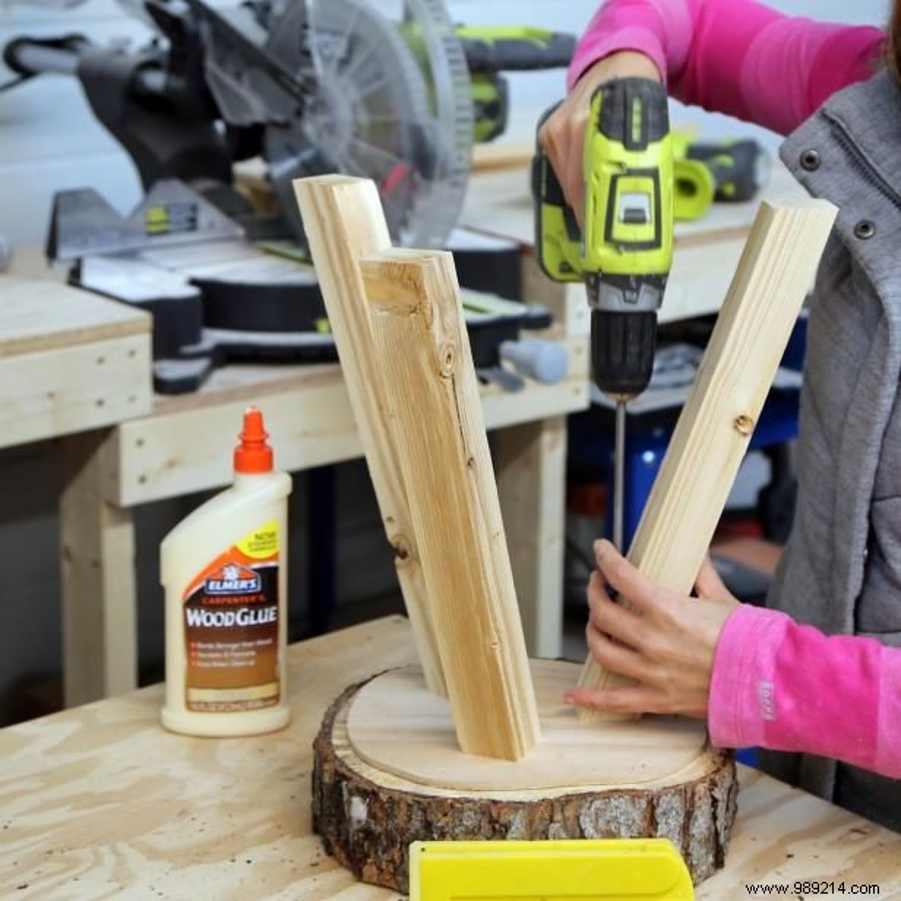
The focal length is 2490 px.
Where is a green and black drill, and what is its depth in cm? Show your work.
Location: (616, 240)
Endpoints: (616, 82), (620, 547)
Span in pixels = √((620 - 616)² + (547 - 82)²) = 465 px
Actual span ≈ 29.7 cm
Depth = focal length · actual span / span in pixels = 2490 · 29.7 / 465 = 159.0 cm
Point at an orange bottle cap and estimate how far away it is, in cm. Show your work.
Location: (253, 445)
Endpoints: (253, 407), (253, 471)
Span in pixels = 471 - 407 = 64 px
Actual span ≈ 4.3 cm
Depth = focal length · actual span / span in pixels = 2490 · 4.3 / 64 = 167.3 cm
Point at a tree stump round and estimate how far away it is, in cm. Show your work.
Location: (503, 799)
Endpoints: (313, 773), (734, 787)
Span in pixels = √((734 - 313)² + (787 - 773)²) = 421 px
Actual span ≈ 25.2 cm
Depth = focal length · actual span / span in pixels = 2490 · 25.2 / 421 = 149.0 cm
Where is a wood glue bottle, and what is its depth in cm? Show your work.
Location: (230, 603)
Endpoints: (215, 734), (250, 407)
Span in pixels = √((250 - 215)² + (734 - 407)²) = 329 px
Actual span ≈ 21.8 cm
Depth = focal length · actual span / span in pixels = 2490 · 21.8 / 329 = 165.0 cm
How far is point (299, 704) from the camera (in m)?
1.71
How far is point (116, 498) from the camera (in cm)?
219.2
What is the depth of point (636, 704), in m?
1.53
